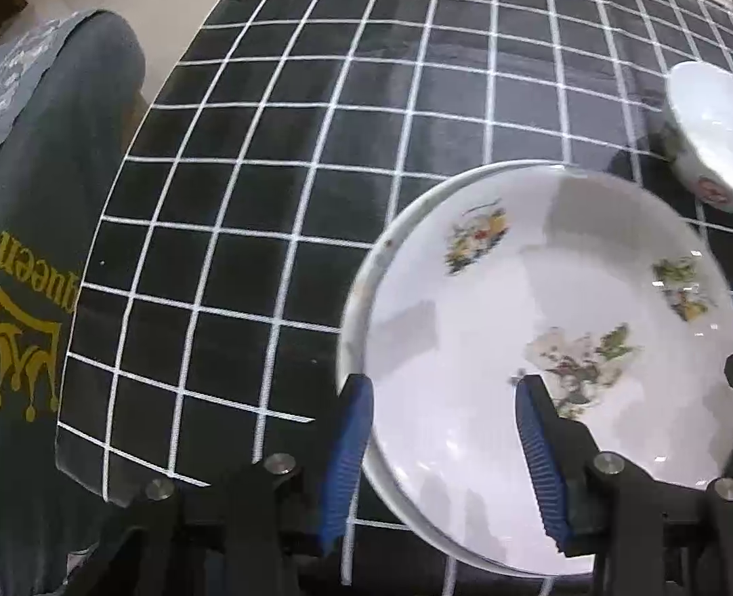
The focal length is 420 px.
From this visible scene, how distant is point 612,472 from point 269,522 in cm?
6.7

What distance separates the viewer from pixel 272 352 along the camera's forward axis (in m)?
0.216

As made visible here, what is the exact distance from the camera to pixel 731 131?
184 millimetres

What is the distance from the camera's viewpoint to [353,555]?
183 millimetres

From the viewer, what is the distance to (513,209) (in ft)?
0.605

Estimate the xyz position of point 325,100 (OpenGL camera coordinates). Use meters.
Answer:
(-0.032, 0.132, -0.259)

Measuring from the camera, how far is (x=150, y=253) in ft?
0.782

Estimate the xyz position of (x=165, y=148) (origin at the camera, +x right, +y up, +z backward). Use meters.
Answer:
(-0.148, 0.101, -0.260)

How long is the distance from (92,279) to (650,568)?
30.4 cm

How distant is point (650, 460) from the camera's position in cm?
16.2

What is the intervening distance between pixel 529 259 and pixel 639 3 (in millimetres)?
353

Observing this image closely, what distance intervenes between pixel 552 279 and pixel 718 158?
0.169 meters

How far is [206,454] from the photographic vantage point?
0.664 ft

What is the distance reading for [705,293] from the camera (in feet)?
0.525

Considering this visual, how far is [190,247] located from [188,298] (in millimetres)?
32

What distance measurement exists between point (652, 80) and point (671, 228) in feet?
0.612

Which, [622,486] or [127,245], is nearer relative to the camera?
[622,486]

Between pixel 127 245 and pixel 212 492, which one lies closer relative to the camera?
pixel 212 492

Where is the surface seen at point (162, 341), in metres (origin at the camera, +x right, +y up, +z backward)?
(-0.120, -0.026, -0.222)

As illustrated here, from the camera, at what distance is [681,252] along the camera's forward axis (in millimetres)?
167

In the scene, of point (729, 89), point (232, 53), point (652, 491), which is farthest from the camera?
point (232, 53)

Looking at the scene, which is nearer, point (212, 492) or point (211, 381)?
point (212, 492)

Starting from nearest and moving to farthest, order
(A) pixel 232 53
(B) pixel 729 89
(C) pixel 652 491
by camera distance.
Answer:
1. (C) pixel 652 491
2. (B) pixel 729 89
3. (A) pixel 232 53
